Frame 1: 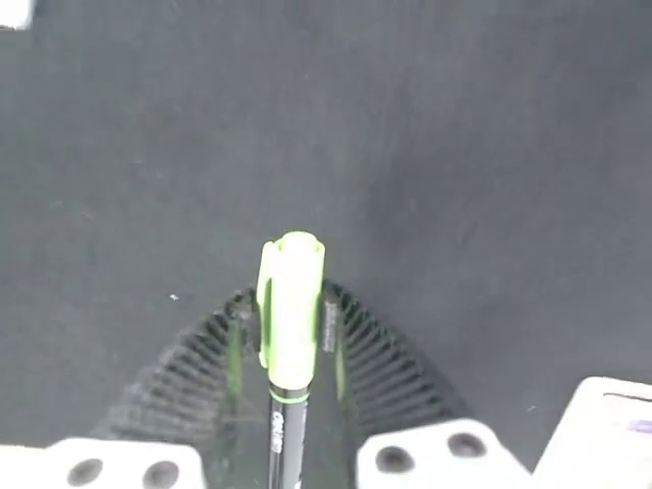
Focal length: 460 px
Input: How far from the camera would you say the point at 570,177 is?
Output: 0.188 meters
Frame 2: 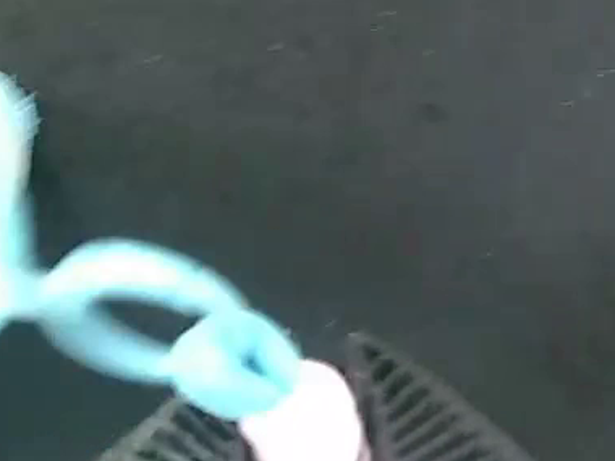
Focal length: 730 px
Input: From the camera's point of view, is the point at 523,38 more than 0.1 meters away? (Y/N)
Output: Y
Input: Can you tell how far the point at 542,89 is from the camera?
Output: 0.321 meters
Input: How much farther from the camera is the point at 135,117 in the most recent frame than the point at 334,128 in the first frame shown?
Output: 0.123 meters
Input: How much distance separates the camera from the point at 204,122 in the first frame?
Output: 0.164 meters
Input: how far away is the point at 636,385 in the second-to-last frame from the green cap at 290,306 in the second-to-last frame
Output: 0.213 meters
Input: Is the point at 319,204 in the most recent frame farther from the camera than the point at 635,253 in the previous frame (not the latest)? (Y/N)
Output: Y
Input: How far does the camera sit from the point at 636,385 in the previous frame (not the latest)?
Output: 0.238 meters
